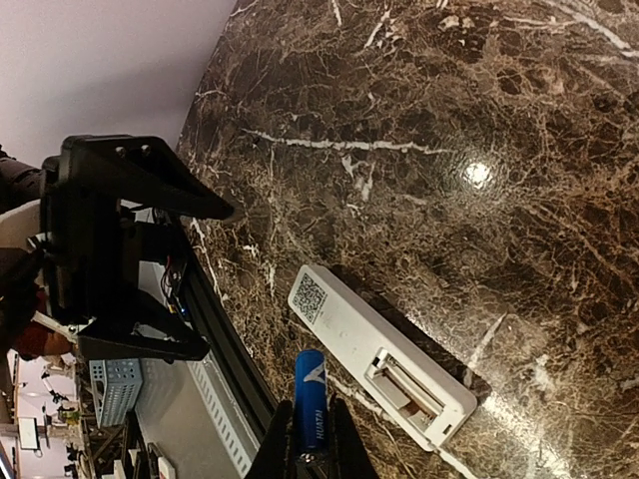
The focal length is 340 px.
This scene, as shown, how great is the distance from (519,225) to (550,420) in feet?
0.328

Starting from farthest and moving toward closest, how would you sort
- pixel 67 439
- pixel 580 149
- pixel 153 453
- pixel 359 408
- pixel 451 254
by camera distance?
1. pixel 67 439
2. pixel 153 453
3. pixel 359 408
4. pixel 451 254
5. pixel 580 149

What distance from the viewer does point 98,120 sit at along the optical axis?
0.531 m

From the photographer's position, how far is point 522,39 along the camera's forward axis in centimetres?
15.0

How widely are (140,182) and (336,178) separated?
156 mm

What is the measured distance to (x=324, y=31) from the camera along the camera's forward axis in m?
0.296

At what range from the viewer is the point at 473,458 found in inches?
5.74

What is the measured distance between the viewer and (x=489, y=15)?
166 mm

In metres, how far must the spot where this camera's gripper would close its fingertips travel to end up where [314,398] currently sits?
0.006

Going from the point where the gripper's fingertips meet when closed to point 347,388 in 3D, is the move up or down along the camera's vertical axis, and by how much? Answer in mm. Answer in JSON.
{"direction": "down", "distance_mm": 51}

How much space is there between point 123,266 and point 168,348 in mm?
66

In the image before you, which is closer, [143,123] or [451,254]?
[451,254]

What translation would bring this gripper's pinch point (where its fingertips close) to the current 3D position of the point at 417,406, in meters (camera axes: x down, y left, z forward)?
(0.038, -0.058, 0.070)

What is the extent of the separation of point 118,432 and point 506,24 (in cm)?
356.9

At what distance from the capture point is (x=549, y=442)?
118 mm

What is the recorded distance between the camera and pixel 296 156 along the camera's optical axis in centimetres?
30.2

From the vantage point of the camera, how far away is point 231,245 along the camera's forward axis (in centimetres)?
37.4

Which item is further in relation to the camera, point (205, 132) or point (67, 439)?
point (67, 439)

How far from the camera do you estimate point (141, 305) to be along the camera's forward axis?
20.1 cm

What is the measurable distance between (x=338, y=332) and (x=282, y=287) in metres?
0.097

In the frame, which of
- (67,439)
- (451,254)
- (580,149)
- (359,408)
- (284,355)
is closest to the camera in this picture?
(580,149)

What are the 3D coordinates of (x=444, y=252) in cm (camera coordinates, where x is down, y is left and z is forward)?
(0.7, -7.6, 18.3)

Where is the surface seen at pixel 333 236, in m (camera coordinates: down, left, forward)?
(-0.003, -0.018, 0.253)

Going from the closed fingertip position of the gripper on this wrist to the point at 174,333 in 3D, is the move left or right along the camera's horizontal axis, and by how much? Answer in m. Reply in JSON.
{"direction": "left", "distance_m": 0.081}

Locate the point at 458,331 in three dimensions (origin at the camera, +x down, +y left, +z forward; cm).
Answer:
(5.0, -8.1, 17.0)

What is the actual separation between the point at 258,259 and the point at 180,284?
0.669 feet
